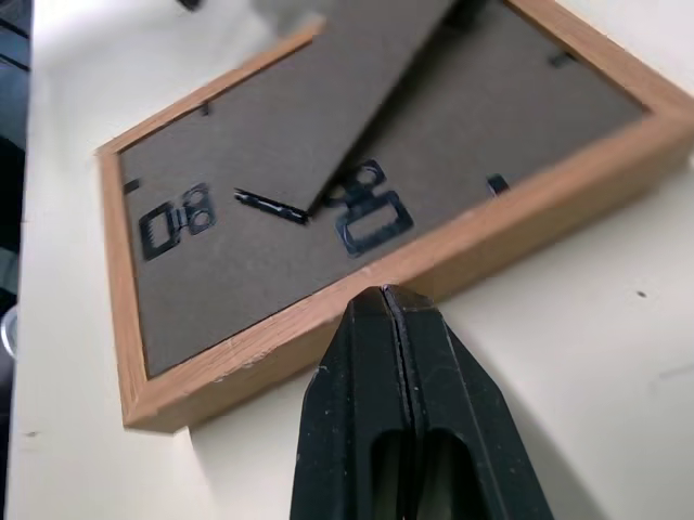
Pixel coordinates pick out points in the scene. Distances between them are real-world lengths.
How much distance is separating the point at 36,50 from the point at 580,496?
380 mm

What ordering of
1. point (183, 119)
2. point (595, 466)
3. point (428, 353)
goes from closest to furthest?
point (428, 353) → point (595, 466) → point (183, 119)

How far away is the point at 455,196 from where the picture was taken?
0.109m

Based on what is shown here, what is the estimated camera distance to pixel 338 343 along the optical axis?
76 mm

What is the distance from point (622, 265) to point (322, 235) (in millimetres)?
81

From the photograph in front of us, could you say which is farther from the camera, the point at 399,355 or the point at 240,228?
the point at 240,228

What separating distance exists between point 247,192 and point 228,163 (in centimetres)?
1.4

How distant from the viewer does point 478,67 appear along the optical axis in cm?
12.5

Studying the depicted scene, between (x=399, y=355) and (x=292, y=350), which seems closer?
(x=399, y=355)

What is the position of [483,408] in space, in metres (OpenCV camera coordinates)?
(0.021, 0.022, 0.062)

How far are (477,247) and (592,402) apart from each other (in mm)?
46

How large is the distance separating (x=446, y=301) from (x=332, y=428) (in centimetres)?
7.2

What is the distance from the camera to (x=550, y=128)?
0.357 feet

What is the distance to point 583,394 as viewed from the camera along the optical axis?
0.336 feet

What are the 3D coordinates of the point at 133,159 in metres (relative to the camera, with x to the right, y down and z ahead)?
(-0.079, -0.038, 0.161)

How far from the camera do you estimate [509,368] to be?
0.360ft

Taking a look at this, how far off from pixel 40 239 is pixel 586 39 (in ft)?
0.753

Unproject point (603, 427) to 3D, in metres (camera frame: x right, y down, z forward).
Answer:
(0.061, 0.039, 0.099)

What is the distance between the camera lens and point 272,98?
0.491 ft

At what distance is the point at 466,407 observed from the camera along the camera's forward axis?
6.1cm

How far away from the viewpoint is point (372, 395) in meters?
0.062

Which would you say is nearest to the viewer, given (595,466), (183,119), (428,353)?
(428,353)

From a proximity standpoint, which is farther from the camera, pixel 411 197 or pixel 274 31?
pixel 274 31
